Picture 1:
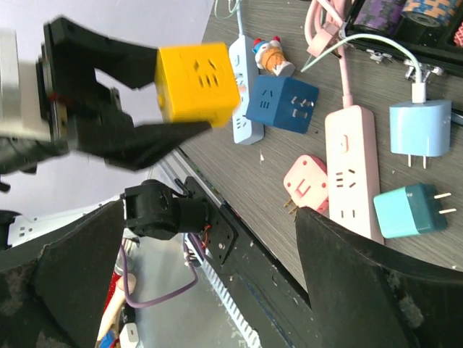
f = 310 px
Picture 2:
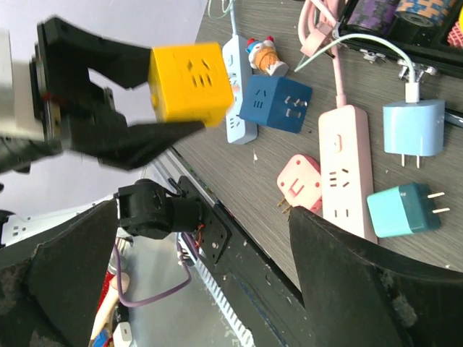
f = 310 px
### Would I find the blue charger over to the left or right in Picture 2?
right

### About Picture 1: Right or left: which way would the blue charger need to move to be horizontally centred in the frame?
left

